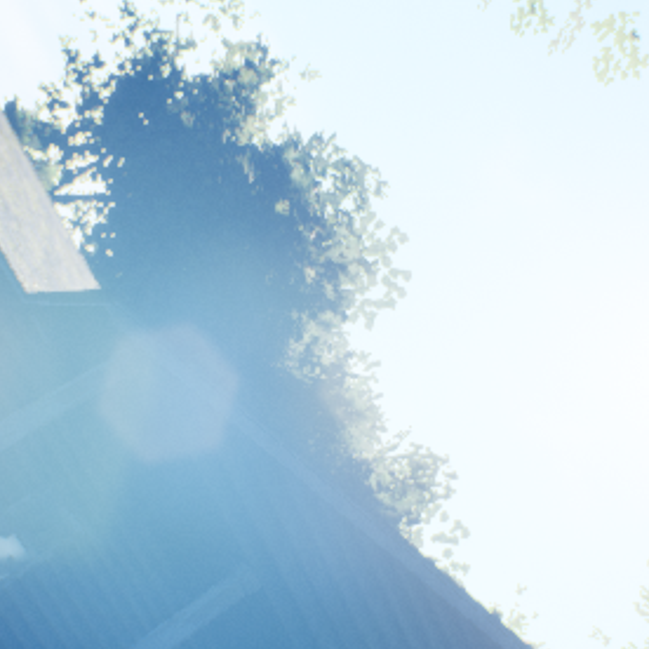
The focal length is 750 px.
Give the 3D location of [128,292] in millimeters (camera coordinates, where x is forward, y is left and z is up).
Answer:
(53684, 14219, 2110)

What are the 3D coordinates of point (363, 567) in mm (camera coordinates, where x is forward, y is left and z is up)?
(7936, -402, -2640)

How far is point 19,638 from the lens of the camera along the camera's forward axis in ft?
35.5

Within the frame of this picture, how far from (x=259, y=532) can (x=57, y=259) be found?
25.1 feet

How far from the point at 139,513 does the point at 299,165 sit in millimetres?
37699

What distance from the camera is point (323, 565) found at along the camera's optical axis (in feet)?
25.2

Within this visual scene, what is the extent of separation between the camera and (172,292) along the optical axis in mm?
54049

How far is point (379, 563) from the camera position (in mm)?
8042

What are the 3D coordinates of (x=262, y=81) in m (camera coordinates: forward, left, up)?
(48.99, 4.10, 15.18)

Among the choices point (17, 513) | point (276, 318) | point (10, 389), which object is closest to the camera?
point (10, 389)

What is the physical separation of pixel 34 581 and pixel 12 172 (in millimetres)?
6890

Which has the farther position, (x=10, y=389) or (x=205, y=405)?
(x=10, y=389)

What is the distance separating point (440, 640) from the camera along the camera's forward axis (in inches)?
335

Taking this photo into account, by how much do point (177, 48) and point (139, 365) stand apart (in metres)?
34.4

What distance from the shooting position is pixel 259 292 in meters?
43.0

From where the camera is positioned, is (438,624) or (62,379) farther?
(62,379)

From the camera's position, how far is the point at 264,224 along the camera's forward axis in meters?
43.0

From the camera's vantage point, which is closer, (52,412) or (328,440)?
(52,412)

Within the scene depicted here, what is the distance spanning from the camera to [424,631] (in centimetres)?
839

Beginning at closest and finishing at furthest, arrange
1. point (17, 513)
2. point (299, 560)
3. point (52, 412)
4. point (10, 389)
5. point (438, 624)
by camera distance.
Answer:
point (52, 412)
point (299, 560)
point (438, 624)
point (10, 389)
point (17, 513)

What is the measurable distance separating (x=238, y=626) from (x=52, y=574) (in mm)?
3240

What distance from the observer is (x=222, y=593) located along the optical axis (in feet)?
23.3

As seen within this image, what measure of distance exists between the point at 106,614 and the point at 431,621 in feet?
18.9
